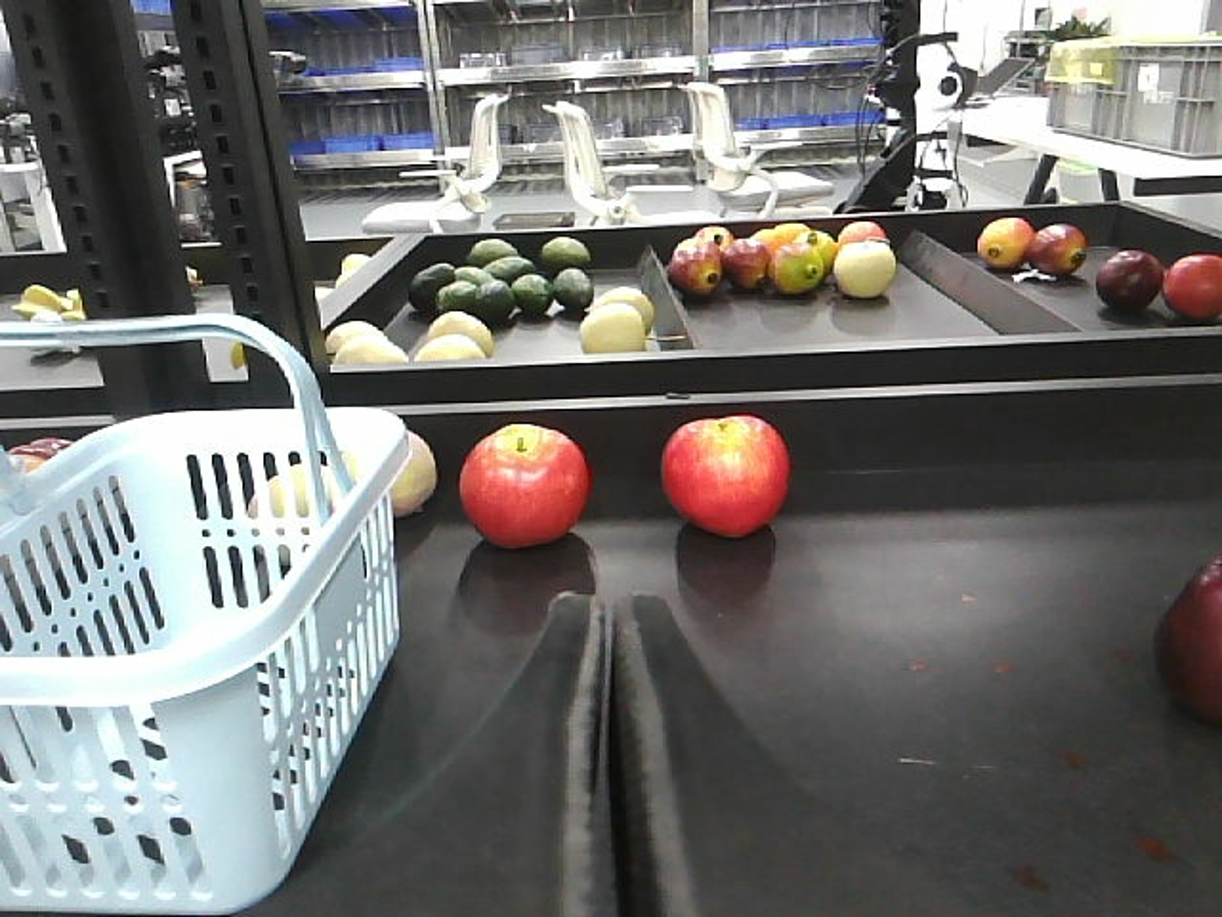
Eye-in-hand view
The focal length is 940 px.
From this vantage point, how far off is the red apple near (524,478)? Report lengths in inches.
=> About 26.8 inches.
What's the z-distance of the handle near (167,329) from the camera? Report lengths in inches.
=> 16.4 inches or so.
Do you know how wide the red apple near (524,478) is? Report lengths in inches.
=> About 3.8 inches across.
